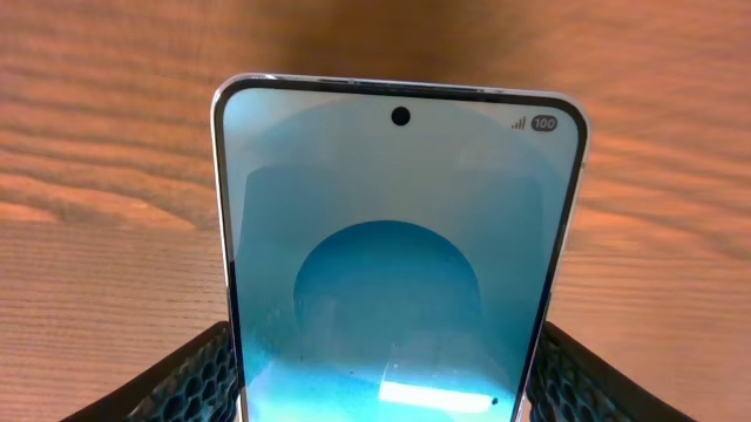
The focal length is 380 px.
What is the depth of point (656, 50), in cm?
16.8
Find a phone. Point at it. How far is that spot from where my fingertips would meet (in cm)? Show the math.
Where the fingertips would meet: pixel (374, 346), depth ≈ 9.5 cm
Phone: pixel (397, 183), depth ≈ 7.5 cm
Ahead = object depth - fingertip depth = 7.5 - 9.5 = -2.0 cm
Right of the fingertips ≈ 0.5 cm
Down from the fingertips ≈ -3.9 cm
Distance = √(ahead² + right² + down²) = √((-2.0)² + 0.5² + (-3.9)²) = 4.4 cm
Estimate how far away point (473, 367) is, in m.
0.088
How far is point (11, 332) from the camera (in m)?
0.174
